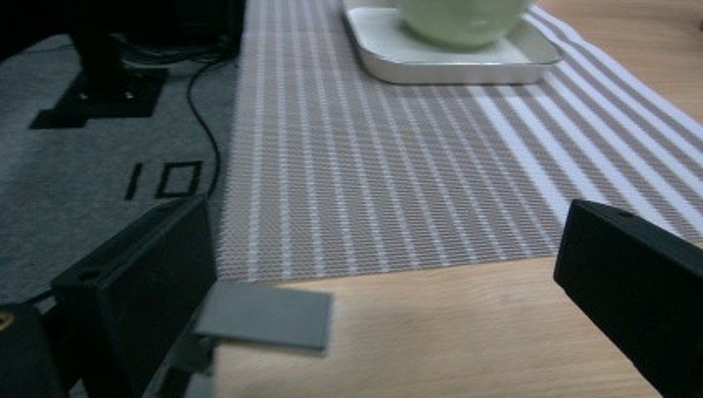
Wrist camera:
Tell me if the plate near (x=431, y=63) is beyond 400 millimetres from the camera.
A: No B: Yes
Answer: A: No
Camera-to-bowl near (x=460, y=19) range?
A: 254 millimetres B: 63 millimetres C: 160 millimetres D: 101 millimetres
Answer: A: 254 millimetres
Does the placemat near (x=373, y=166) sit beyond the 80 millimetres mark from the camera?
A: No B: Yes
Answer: B: Yes
